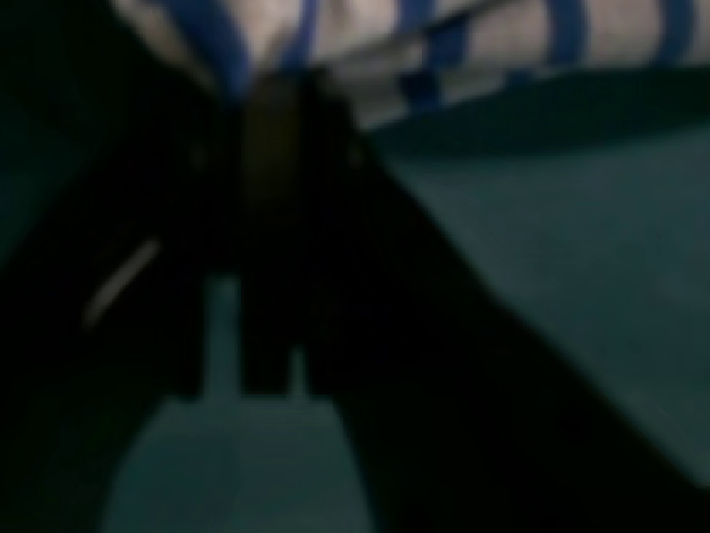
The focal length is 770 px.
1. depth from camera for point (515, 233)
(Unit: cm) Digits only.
14.3
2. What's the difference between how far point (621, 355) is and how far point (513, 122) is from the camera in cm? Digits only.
2.1
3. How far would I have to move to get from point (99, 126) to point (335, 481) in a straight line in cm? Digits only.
7.2
